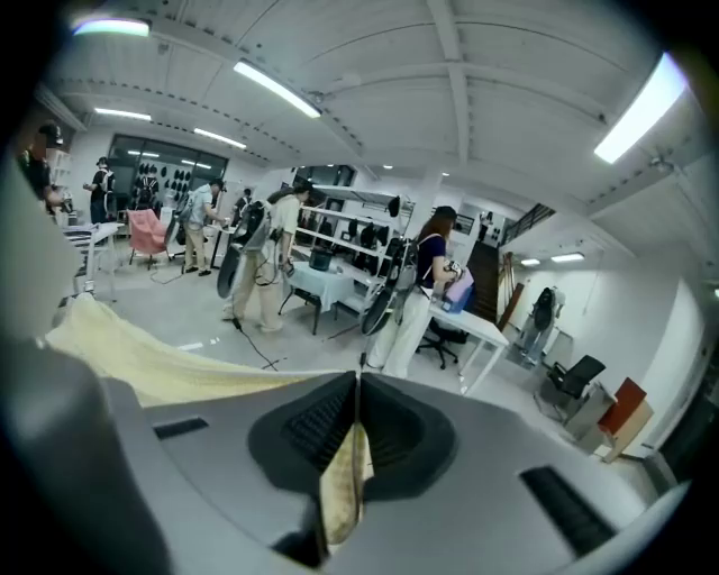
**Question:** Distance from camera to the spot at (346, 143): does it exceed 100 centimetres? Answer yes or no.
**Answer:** yes

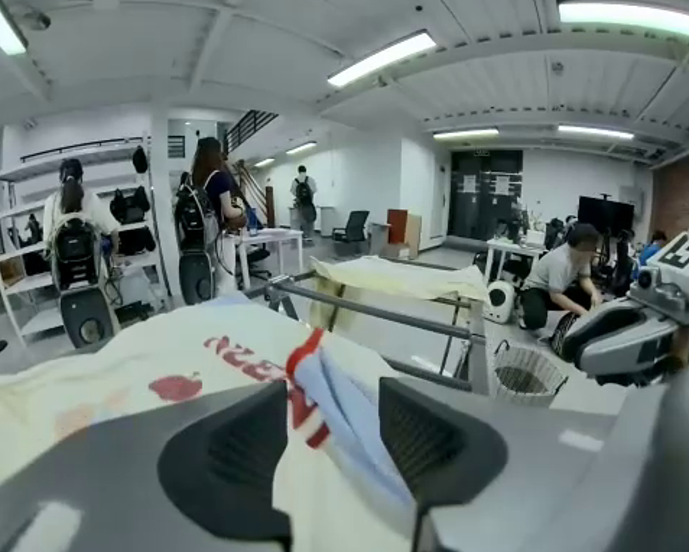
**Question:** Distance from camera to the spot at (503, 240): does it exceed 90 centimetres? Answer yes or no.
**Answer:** yes

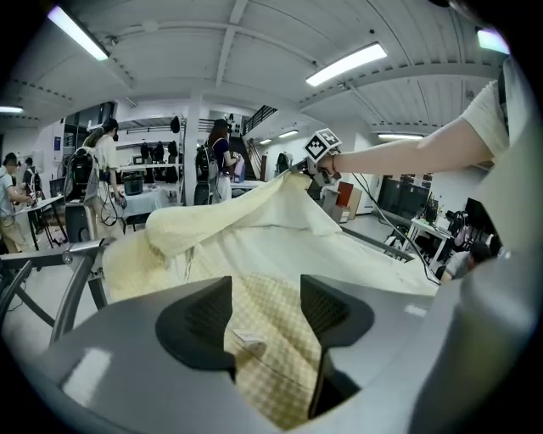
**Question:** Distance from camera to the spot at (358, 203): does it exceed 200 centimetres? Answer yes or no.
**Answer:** yes

